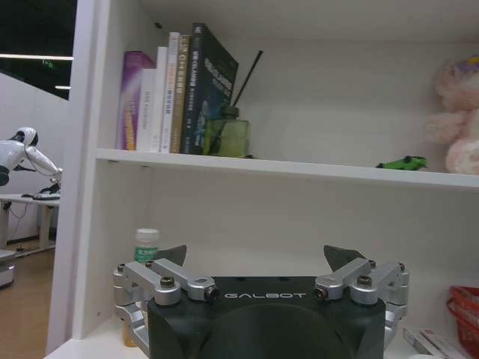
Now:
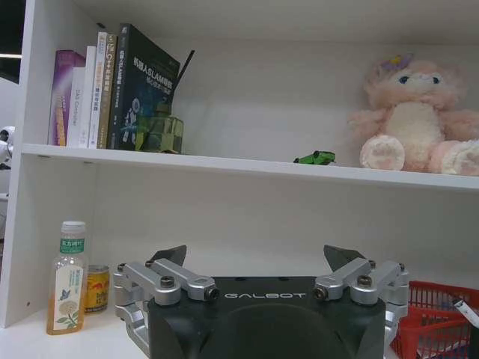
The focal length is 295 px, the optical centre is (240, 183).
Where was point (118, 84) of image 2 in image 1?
[192, 86]
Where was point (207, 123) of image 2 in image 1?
[267, 126]
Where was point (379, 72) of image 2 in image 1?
[455, 73]
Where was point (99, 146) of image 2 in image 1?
[171, 151]
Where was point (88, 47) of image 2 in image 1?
[159, 48]
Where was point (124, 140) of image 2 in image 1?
[196, 144]
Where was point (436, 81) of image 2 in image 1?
out of view
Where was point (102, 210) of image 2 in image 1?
[157, 215]
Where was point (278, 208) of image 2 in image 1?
[342, 213]
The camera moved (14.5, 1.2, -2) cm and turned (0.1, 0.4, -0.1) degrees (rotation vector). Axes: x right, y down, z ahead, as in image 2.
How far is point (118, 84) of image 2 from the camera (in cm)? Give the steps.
Same point in image 1: (192, 86)
Lens distortion: small
With the camera's turn undone = (192, 86) rotated by (-0.1, -0.4, 0.1) degrees = (190, 86)
Parallax in x = 190 - 118 = 72 px
Pixels from centre = 190 - 240 = -50 px
Depth = (focal length · move right - pixels from centre · move ahead) / parallax = (295 · 14.5 - (-50) · (-2)) / 72 = (4277.5 - 100) / 72 = 4177.5 / 72 = 58.0 cm
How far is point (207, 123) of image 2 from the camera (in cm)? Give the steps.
Same point in image 1: (267, 126)
Lens distortion: small
With the camera's turn undone = (267, 126) rotated by (-0.1, -0.4, 0.1) degrees = (265, 127)
Parallax in x = 265 - 207 = 58 px
Pixels from centre = 265 - 240 = 25 px
Depth = (focal length · move right - pixels from centre · move ahead) / parallax = (295 · 14.5 - 25 · (-2)) / 58 = (4277.5 - (-50)) / 58 = 4327.5 / 58 = 74.6 cm
